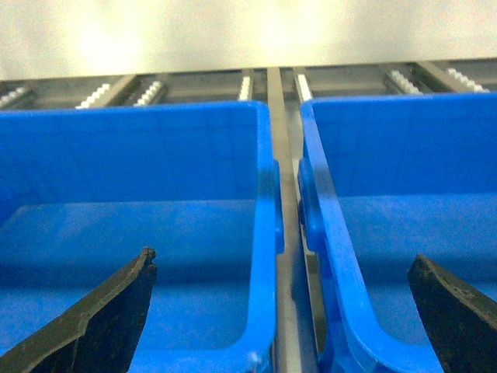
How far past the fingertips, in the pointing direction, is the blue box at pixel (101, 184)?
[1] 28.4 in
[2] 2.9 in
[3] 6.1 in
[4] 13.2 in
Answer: 4
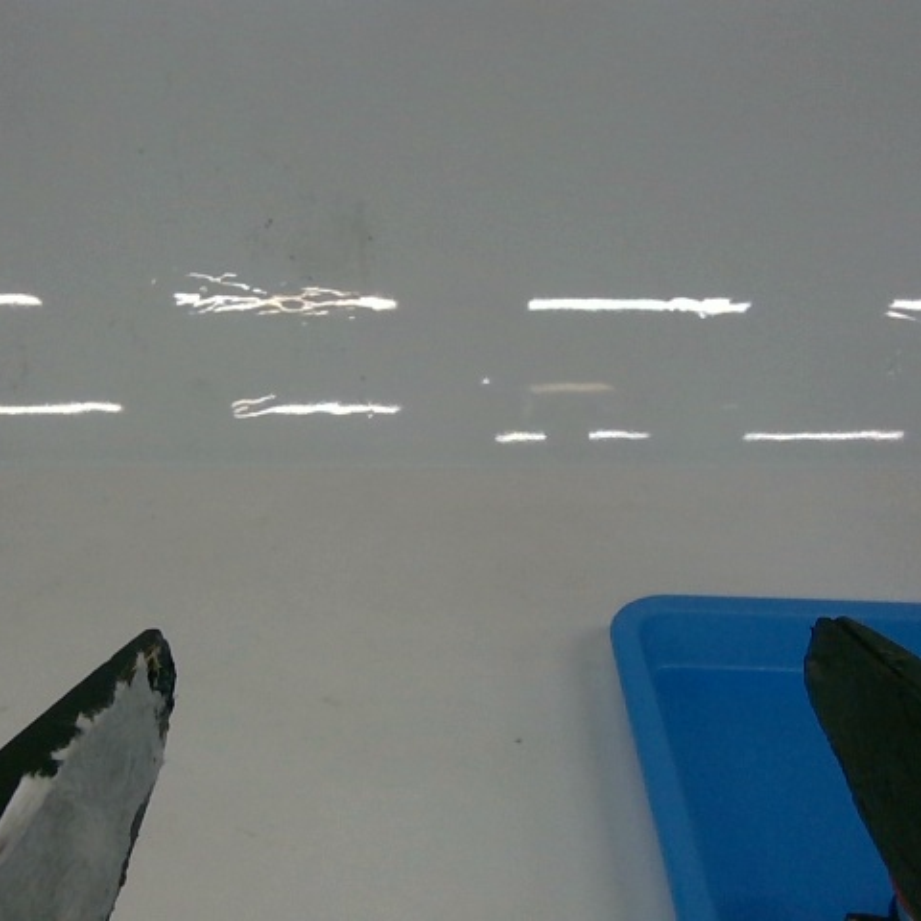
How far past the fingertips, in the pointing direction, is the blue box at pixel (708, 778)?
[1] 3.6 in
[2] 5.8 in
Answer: 2
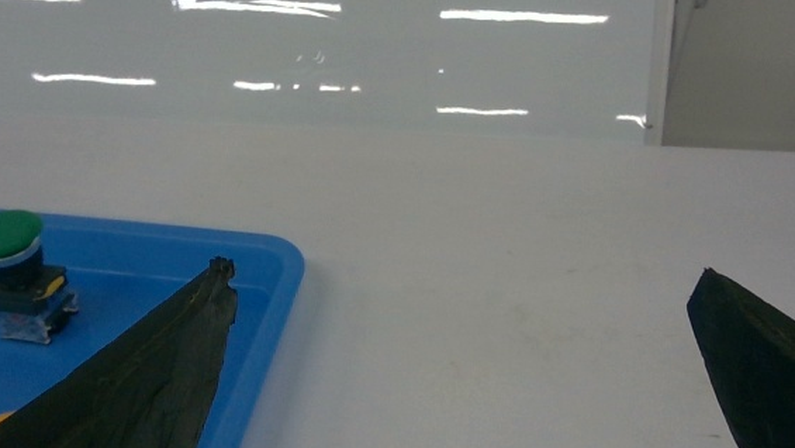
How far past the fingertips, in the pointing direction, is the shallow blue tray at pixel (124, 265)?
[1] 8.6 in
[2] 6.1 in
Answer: 1
